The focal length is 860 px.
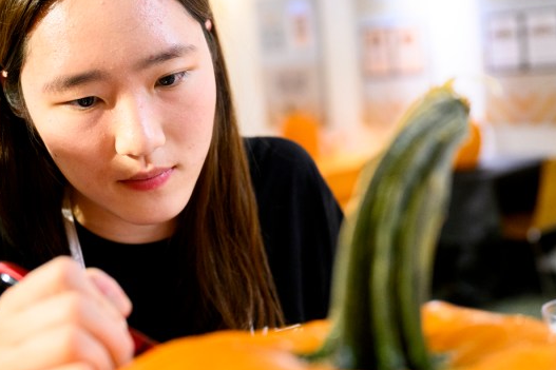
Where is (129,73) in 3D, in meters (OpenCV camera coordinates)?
(-0.14, -0.11, 0.81)

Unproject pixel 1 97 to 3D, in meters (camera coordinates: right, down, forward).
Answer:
(-0.34, -0.11, 1.05)

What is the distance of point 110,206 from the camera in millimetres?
920

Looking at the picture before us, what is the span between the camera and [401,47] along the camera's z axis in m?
6.58

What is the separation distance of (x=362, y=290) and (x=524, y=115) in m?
5.80

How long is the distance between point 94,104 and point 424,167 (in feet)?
1.64

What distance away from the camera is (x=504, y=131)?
19.9 ft

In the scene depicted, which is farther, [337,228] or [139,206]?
[337,228]

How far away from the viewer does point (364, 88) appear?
22.9 feet

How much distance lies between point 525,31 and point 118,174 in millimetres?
5363

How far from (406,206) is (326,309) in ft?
3.13

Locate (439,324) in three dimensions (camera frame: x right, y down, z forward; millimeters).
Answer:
(95, 82, 510)

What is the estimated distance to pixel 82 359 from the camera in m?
0.46

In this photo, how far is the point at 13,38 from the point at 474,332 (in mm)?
640

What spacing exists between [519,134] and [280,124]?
2369 mm

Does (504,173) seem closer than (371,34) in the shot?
Yes

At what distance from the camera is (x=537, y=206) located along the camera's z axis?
5.39 m

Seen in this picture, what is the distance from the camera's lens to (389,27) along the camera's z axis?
662cm

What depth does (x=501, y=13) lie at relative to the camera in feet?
19.4

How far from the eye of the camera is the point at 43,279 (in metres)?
0.47

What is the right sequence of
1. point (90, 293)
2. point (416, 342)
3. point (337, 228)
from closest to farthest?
point (416, 342)
point (90, 293)
point (337, 228)

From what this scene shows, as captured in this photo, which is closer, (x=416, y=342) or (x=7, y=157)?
(x=416, y=342)

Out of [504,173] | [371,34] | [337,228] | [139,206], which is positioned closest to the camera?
[139,206]
